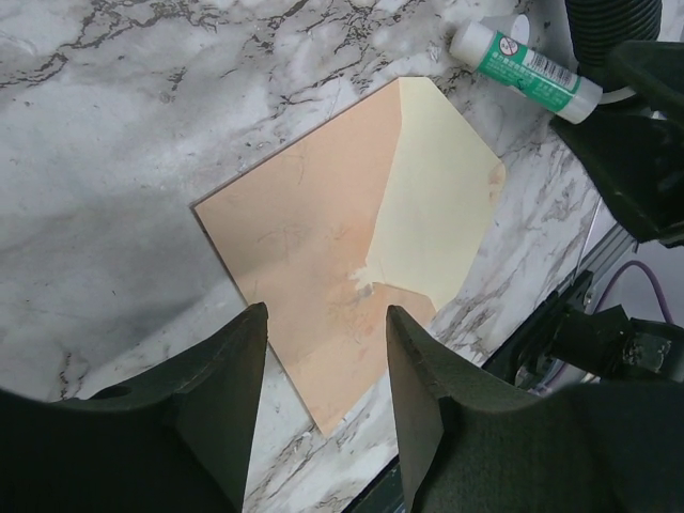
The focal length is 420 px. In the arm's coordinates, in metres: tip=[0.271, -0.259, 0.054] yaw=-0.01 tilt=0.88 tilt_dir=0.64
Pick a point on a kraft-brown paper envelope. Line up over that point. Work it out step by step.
Kraft-brown paper envelope: at (367, 218)
Spot straight below the gripper: (263, 281)
Gap right in the picture ≈ 0.063 m
Gap up in the picture ≈ 0.015 m
Picture right, in the arm's axes = (cos(yaw), sin(yaw)) = (cos(-0.01), sin(-0.01)) = (1.000, -0.010)
Picture up, in the arm's axes = (-sin(yaw), cos(yaw)) = (0.010, 1.000)
Move = gap right × picture right + gap up × picture up = 0.063 × (1.000, -0.010) + 0.015 × (0.010, 1.000) = (0.063, 0.014) m
Target = tip + move = (0.271, -0.259) + (0.063, 0.014) = (0.334, -0.245) m
Length of the move = √(0.063² + 0.014²) = 0.065 m
Lined up already (within 0.02 m)? 0.065 ≥ 0.02, so no
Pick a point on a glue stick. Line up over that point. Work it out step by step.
Glue stick: at (497, 56)
Spot straight below the gripper: (263, 281)
Gap right in the picture ≈ 0.128 m
Gap up in the picture ≈ 0.091 m
Picture right, in the arm's axes = (cos(yaw), sin(yaw)) = (cos(-0.01), sin(-0.01)) = (1.000, -0.010)
Picture up, in the arm's axes = (-sin(yaw), cos(yaw)) = (0.010, 1.000)
Move = gap right × picture right + gap up × picture up = 0.128 × (1.000, -0.010) + 0.091 × (0.010, 1.000) = (0.129, 0.090) m
Target = tip + move = (0.271, -0.259) + (0.129, 0.090) = (0.400, -0.169) m
Length of the move = √(0.129² + 0.090²) = 0.157 m
Lined up already (within 0.02 m)? 0.157 ≥ 0.02, so no
